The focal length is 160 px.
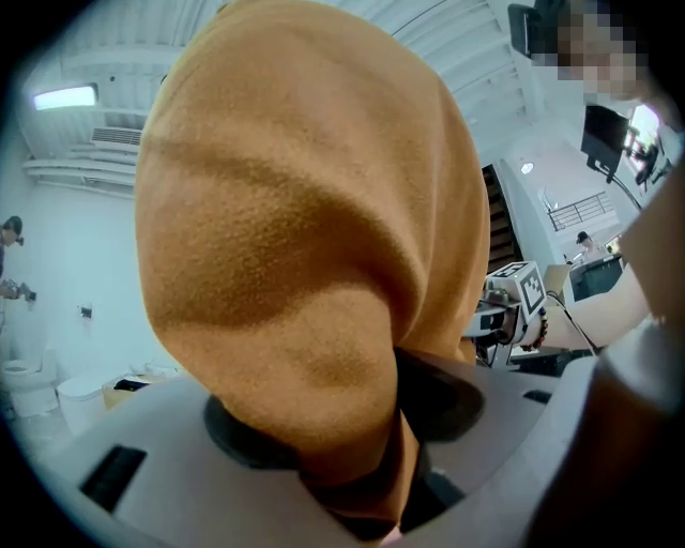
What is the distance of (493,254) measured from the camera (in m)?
2.15

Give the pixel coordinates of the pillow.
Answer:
[311,236]
